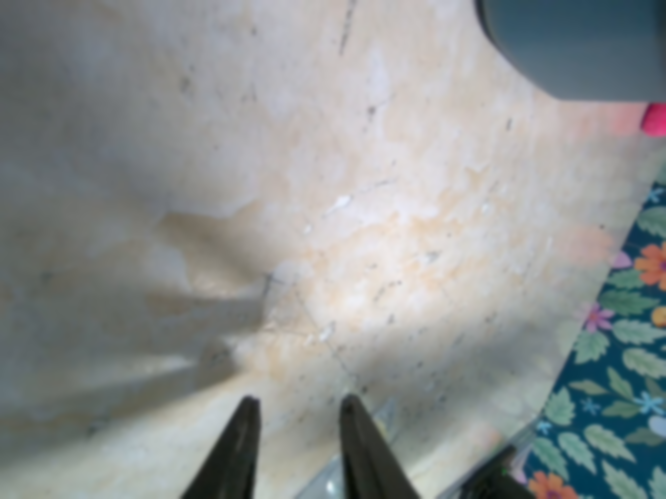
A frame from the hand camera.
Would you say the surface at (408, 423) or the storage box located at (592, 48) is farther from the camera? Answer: the surface at (408, 423)
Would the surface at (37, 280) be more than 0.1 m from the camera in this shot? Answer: nope
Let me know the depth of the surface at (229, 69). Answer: 0.074 m
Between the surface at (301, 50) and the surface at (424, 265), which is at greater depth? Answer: the surface at (424, 265)
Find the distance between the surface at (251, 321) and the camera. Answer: 0.102 m
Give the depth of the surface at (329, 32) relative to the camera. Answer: 0.089 m
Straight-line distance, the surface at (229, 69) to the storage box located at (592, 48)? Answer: 0.133 m
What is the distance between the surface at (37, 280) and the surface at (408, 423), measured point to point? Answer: 0.241 m
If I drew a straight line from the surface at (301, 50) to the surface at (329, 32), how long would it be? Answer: 0.012 m
